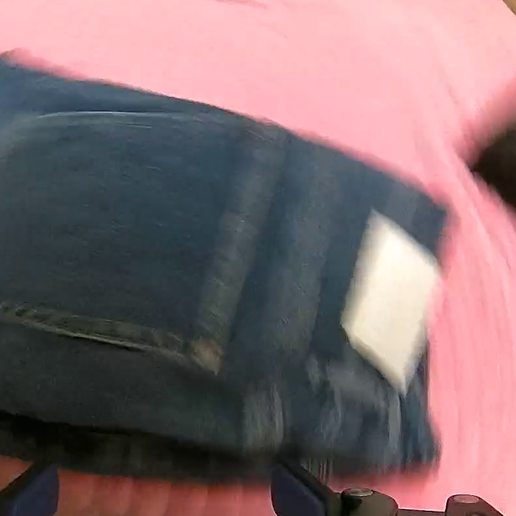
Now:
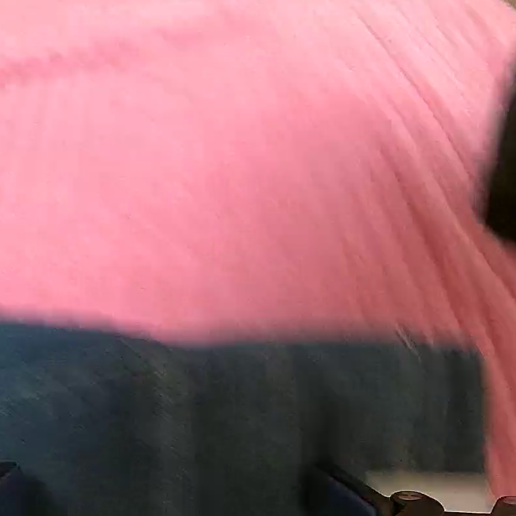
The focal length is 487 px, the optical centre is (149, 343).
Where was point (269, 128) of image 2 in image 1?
[337, 69]
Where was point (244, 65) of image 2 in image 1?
[330, 35]
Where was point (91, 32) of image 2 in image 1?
out of view
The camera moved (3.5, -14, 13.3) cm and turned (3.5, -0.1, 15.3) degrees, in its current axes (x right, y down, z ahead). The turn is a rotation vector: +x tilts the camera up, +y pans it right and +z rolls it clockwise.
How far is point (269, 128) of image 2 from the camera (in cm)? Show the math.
Match in image 1: (337, 69)
Lens distortion: too large to triangulate
Depth ≈ 24.2 cm
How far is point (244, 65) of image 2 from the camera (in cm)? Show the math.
Match in image 1: (330, 35)
Lens distortion: too large to triangulate
Depth ≈ 27.8 cm
